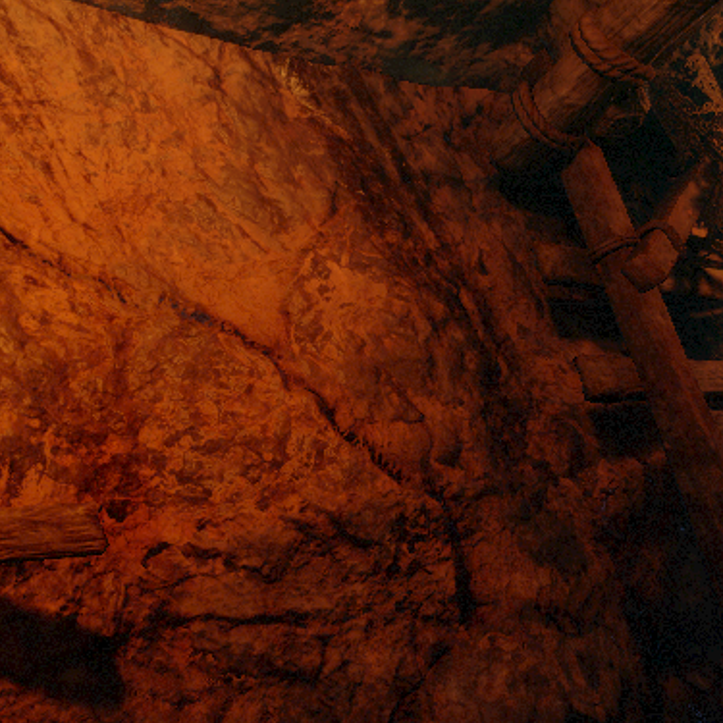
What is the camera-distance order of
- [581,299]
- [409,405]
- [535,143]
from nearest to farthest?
[409,405] → [535,143] → [581,299]

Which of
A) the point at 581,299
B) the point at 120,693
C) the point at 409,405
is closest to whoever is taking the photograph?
the point at 120,693

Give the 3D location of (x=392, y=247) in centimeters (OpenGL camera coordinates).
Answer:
(16, 65, -364)

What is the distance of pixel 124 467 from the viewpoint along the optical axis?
239 centimetres

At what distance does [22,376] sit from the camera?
7.22 feet

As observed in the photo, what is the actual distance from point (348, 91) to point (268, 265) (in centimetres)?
146

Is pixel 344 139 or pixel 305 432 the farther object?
pixel 344 139

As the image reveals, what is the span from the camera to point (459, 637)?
282 centimetres

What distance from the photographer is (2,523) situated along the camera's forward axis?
5.58 ft

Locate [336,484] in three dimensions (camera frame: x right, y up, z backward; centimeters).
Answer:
(-12, -54, -266)

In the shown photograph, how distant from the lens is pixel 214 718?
2.24 meters

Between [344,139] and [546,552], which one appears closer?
[546,552]

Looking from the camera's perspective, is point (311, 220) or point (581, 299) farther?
point (581, 299)

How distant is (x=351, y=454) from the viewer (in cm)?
272

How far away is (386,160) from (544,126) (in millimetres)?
929

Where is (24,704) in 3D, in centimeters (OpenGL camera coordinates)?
(-108, -109, -184)

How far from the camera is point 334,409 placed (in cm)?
279

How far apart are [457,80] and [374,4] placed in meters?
0.90

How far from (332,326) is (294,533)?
3.43 ft

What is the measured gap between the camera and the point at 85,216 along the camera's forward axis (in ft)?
9.41

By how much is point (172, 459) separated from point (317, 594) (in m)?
0.84

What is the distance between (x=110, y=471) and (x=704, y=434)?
286 centimetres

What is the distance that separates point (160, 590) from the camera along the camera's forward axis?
7.56 ft
